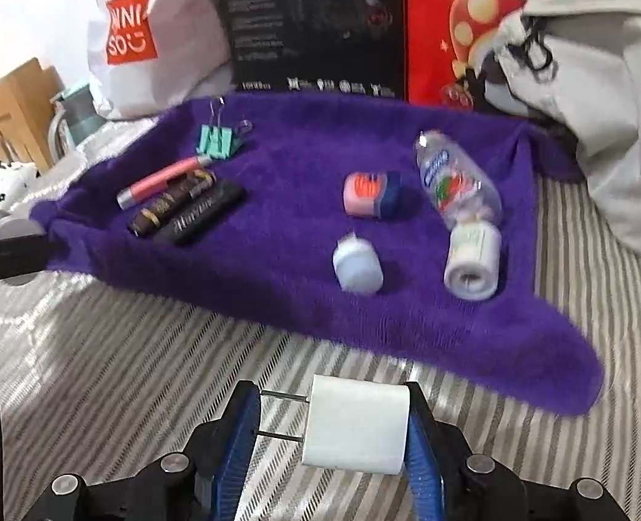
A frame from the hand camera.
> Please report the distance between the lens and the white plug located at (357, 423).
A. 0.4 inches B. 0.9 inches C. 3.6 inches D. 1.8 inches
C
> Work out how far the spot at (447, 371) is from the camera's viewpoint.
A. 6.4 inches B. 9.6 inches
A
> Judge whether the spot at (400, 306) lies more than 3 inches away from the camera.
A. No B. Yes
B
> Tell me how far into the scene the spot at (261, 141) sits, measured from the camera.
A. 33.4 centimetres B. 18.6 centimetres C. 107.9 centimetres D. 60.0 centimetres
A
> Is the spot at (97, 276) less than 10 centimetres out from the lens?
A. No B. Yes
A
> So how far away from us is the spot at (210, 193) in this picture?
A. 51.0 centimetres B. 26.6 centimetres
B
